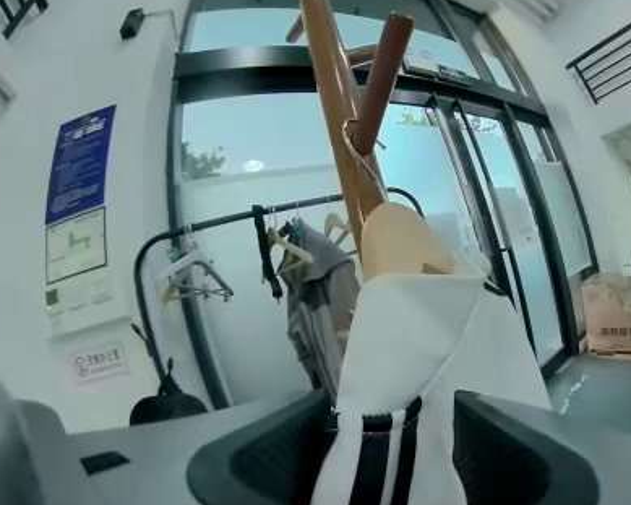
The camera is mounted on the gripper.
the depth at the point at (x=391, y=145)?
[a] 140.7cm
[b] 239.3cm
a
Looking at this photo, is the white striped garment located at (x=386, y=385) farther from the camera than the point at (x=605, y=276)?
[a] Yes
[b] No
b
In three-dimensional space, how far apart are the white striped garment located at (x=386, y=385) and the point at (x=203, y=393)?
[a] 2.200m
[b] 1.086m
b
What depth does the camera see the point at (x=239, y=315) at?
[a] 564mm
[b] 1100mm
b
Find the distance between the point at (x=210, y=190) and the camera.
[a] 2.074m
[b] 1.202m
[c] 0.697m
b
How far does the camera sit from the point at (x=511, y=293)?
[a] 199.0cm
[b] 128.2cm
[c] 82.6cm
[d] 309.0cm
b
